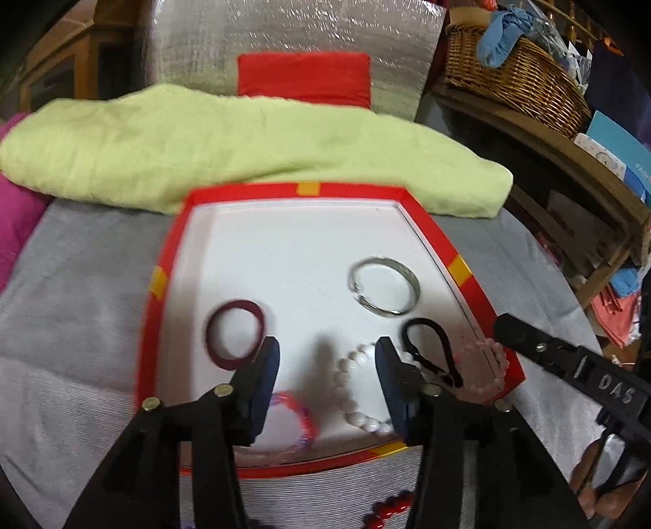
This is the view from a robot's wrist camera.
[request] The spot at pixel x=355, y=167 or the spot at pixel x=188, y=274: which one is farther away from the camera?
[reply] The spot at pixel x=355, y=167.
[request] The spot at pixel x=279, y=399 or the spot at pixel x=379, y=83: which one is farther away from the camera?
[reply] The spot at pixel x=379, y=83.
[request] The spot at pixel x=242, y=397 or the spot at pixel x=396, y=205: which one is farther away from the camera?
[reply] The spot at pixel x=396, y=205.
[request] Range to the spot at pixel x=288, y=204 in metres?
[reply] 0.27 m.
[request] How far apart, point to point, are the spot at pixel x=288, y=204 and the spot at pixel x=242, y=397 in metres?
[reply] 0.24 m.
